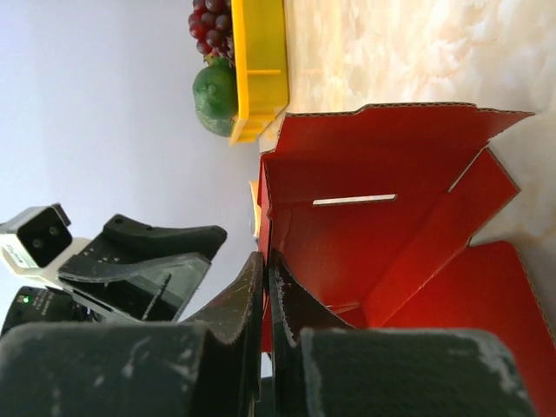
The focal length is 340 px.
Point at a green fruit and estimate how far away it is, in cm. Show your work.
Location: (215, 90)
Edges: (215, 64), (215, 119)
Size in the image = 119 − 64 = 55 px
Real size ≈ 6.3 cm
Distance from the camera = focal length × real size / size in the image = 340 × 6.3 / 55 = 38.9 cm
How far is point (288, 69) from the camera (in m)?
0.41
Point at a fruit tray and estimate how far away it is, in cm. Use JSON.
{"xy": [257, 21], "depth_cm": 39.1}
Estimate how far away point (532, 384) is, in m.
0.11
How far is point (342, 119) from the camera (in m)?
0.10
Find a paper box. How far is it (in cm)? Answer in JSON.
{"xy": [387, 256], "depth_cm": 17.8}
